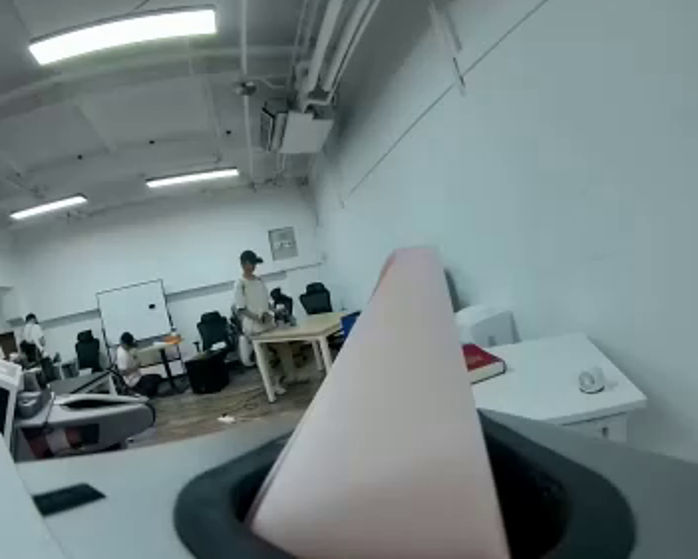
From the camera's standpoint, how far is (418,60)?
1734 mm

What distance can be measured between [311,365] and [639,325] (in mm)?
4173

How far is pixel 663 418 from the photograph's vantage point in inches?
28.57

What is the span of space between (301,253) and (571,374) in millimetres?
5218

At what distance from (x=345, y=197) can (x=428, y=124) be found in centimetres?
213.0

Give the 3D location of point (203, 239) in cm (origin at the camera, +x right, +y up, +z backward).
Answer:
(-257.8, 66.9, -520.2)

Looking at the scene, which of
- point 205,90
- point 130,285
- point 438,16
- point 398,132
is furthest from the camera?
point 130,285

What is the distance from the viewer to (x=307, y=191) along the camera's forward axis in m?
5.682

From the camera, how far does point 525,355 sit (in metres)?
1.033

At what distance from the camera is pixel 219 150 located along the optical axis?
4.274 m

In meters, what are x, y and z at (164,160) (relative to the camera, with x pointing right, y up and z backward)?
(-2.890, 1.752, -4.200)

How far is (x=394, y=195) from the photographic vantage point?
2519 millimetres

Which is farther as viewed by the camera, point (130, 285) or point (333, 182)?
point (130, 285)

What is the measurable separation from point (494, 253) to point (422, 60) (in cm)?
139.4

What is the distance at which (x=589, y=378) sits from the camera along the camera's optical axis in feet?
2.074

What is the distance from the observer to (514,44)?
3.335ft

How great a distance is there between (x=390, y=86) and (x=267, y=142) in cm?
183.0

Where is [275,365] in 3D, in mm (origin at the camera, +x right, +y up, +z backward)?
(-994, -1137, -4014)

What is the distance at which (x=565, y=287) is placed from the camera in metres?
1.111

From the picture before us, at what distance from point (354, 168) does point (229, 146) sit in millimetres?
2261

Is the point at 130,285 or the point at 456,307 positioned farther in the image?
the point at 130,285

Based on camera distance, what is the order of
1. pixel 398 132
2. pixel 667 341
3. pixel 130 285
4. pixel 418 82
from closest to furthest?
pixel 667 341 → pixel 418 82 → pixel 398 132 → pixel 130 285

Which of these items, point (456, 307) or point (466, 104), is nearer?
point (466, 104)
